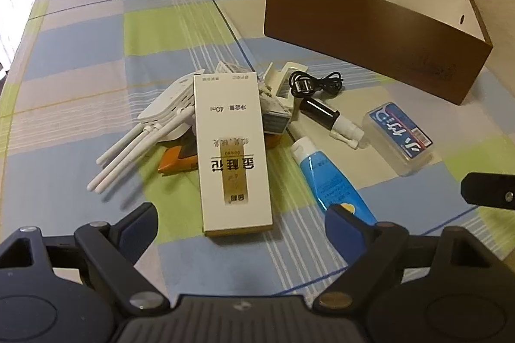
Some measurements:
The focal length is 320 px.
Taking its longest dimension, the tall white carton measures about 0.140 meters.
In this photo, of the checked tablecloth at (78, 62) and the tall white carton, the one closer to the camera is the tall white carton.
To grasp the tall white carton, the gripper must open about 0.057 meters.
